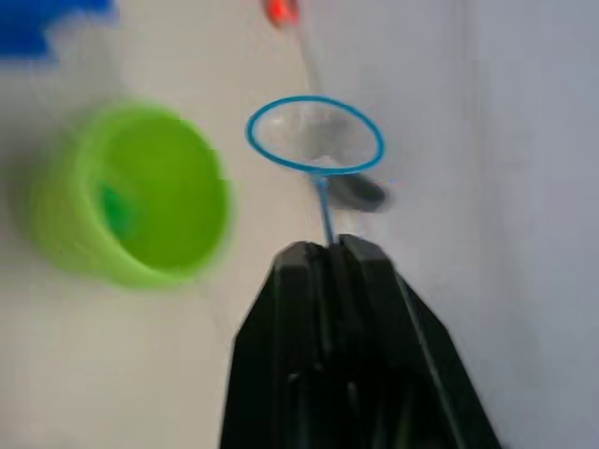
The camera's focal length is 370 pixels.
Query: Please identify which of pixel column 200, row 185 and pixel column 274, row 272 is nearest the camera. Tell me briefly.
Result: Should be pixel column 274, row 272.
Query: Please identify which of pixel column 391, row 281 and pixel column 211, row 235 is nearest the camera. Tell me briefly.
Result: Should be pixel column 391, row 281.
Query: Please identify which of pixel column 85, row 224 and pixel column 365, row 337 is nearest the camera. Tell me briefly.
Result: Should be pixel column 365, row 337.
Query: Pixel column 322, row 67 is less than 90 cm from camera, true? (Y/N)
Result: Y.
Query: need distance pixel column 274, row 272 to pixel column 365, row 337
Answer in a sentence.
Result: I'd say 2.2 cm.
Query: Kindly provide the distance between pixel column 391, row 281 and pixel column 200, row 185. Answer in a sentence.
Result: The distance is about 20.4 cm.
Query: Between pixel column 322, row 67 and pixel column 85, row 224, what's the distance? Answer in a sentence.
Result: My estimate is 45.8 cm.
